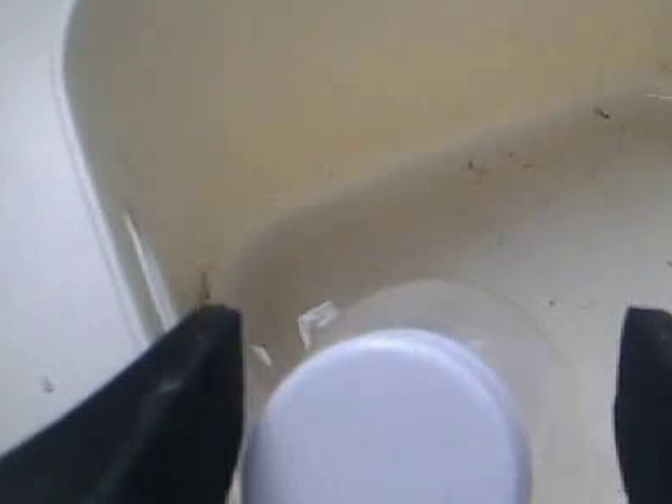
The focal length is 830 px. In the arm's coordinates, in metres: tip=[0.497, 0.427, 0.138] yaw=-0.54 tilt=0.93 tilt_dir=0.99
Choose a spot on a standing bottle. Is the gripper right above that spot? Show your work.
Standing bottle: pixel (389, 467)
Spot straight below the gripper: (435, 364)
Error right in the image ≈ -0.006 m
Error up in the image ≈ -0.017 m
Image right, in the arm's axes = (cos(yaw), sin(yaw)) = (cos(-0.54), sin(-0.54)) = (0.858, -0.514)
Image up, in the arm's axes = (-sin(yaw), cos(yaw)) = (0.514, 0.858)
Move = error right × image right + error up × image up = -0.006 × (0.858, -0.514) + (-0.017) × (0.514, 0.858) = (-0.014, -0.012) m
Target = tip + move = (0.497, 0.427) + (-0.014, -0.012) = (0.483, 0.415) m
Length of the move = √((-0.014)² + (-0.012)²) = 0.018 m
Lined up (within 0.02 m)? 0.018 < 0.02, so yes
